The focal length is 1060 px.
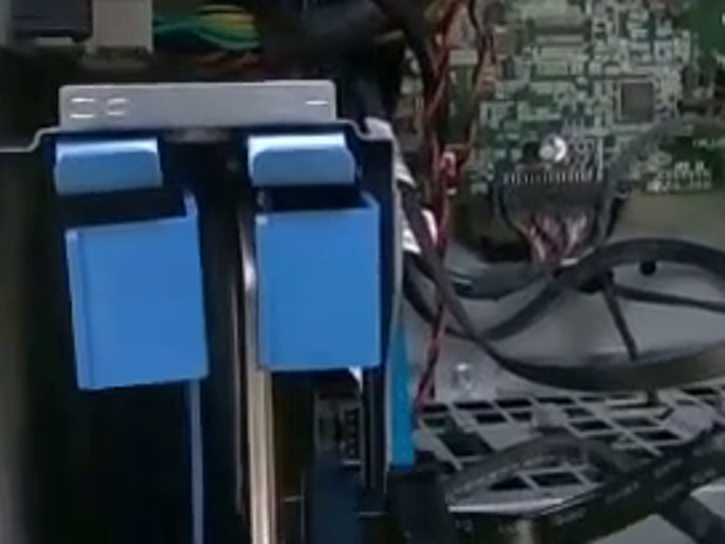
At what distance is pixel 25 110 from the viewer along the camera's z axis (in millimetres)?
175

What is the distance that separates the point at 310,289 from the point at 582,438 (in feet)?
0.45

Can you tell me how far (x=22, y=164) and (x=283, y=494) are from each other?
7.1 centimetres

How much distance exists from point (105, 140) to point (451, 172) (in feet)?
0.53

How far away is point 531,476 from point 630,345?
0.08 metres

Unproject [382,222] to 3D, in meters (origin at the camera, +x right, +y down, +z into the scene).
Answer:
(0.003, -0.008, 0.176)

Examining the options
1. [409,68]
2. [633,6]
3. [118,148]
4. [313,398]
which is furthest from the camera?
[633,6]

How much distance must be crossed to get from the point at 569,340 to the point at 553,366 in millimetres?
10

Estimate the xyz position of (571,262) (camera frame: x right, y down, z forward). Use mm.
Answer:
(62, -3, 323)

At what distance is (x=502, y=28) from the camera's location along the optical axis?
0.31 m

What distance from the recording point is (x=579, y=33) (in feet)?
1.05

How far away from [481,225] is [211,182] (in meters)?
0.16

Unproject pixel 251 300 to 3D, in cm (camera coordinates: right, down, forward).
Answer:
(-1.9, 0.5, 17.8)

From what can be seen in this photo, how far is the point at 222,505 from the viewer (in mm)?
201

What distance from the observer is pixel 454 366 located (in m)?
0.33

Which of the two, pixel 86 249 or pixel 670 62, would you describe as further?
pixel 670 62

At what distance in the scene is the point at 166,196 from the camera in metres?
0.17

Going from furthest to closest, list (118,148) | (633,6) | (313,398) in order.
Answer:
1. (633,6)
2. (313,398)
3. (118,148)

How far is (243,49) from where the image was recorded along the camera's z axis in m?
0.24

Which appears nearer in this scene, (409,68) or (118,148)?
(118,148)

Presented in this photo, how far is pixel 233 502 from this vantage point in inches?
7.75

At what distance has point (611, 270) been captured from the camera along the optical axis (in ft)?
1.13
